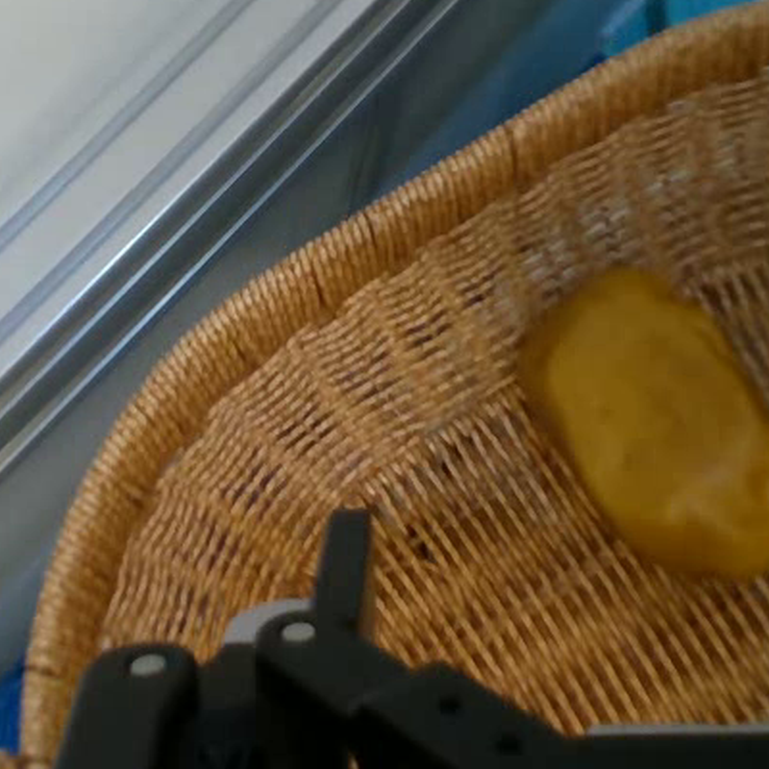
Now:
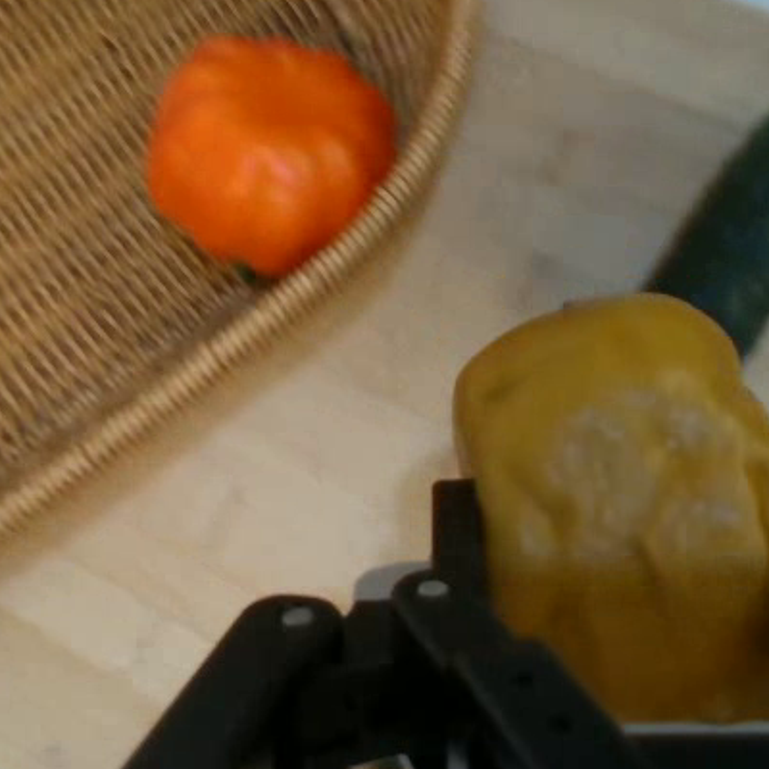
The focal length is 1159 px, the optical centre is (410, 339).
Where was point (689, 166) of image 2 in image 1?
out of view
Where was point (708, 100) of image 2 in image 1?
out of view
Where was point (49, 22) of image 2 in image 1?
[726, 355]
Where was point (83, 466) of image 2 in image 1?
out of view
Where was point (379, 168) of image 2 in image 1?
out of view
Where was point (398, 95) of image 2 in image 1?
out of view
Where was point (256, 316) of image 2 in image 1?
out of view
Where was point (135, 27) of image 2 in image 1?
out of view
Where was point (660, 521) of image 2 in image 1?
out of view
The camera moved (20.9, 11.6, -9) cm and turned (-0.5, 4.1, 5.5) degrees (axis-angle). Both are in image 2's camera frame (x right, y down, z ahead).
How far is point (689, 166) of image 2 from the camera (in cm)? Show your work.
Match in image 1: out of view, so can't triangulate
Estimated depth ≈ 41.2 cm
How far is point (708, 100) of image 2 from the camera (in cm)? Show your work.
Match in image 1: out of view, so can't triangulate
Estimated depth ≈ 42.0 cm
